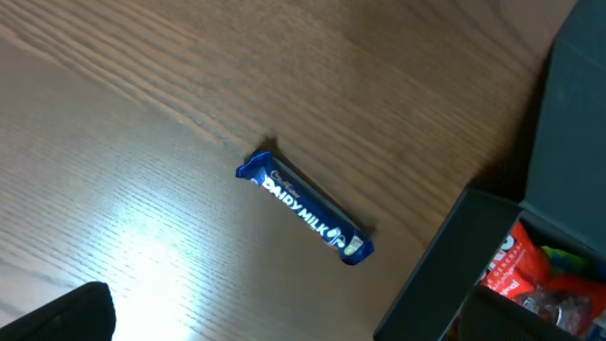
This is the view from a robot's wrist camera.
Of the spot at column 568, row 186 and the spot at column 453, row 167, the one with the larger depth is the spot at column 453, row 167.
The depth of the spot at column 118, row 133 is 338 millimetres.
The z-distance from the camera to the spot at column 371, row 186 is 371 millimetres.
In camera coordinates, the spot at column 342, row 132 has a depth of 361 millimetres.
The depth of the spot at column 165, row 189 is 350 millimetres.
